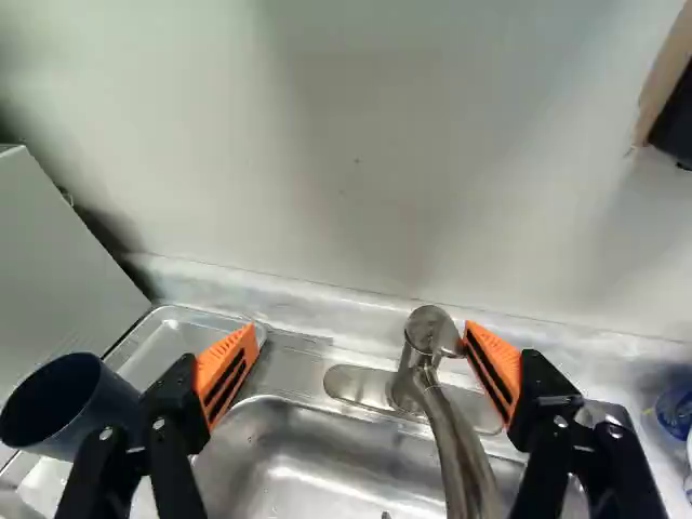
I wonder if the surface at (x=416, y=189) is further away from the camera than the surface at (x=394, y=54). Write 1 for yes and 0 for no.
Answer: 1
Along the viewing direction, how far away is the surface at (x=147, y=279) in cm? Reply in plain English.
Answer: The estimated depth of the surface at (x=147, y=279) from the camera is 48.8 centimetres.
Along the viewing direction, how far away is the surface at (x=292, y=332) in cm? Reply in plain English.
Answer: The distance between the camera and the surface at (x=292, y=332) comes out to 46.6 centimetres.
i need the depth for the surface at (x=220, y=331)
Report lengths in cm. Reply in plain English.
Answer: The camera is separated from the surface at (x=220, y=331) by 46.8 centimetres.
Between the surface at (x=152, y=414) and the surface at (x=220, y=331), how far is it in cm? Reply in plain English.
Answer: The segment joining the surface at (x=220, y=331) and the surface at (x=152, y=414) has a length of 40.7 centimetres.
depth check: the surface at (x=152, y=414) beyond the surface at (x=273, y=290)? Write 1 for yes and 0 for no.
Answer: 0
